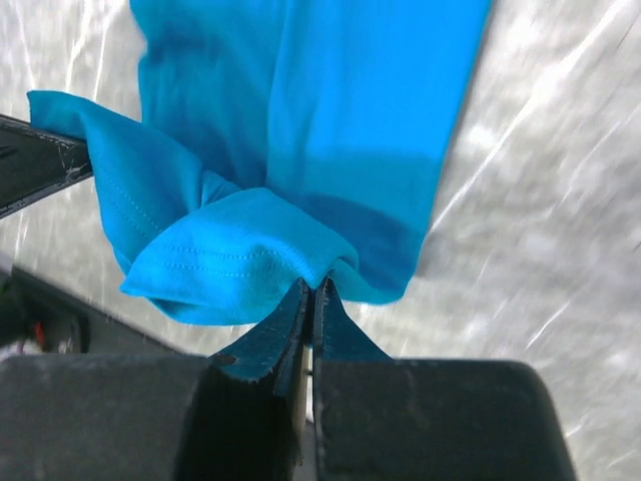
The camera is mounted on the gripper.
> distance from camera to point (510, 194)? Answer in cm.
19.2 centimeters
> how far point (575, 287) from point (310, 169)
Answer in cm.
14.9 centimeters
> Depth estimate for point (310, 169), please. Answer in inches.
8.9 inches
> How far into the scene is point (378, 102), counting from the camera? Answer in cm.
20.2 centimeters
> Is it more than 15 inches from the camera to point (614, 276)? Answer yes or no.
no
